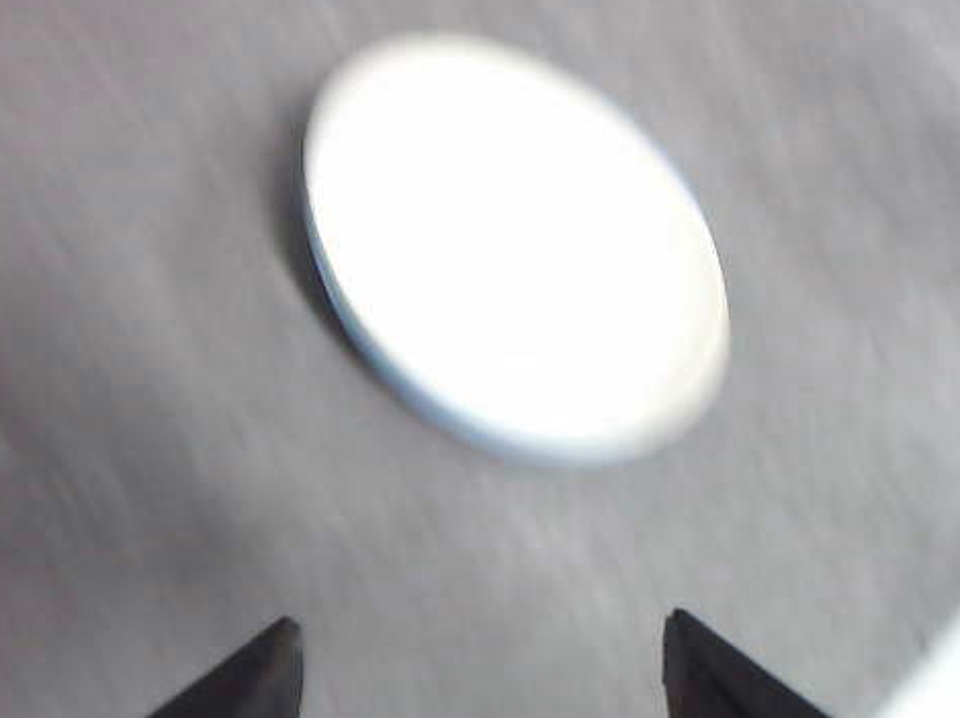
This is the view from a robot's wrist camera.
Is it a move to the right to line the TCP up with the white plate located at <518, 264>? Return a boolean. true
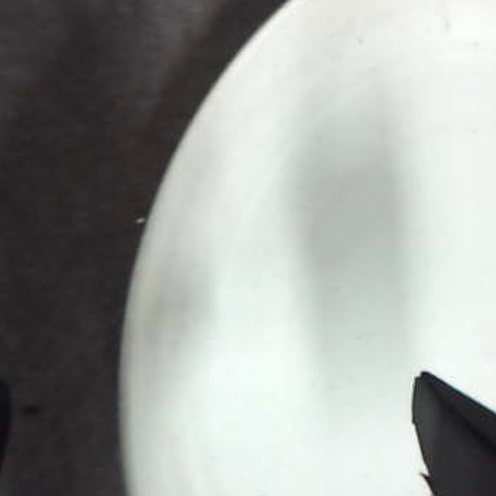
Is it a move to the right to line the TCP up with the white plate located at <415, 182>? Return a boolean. true
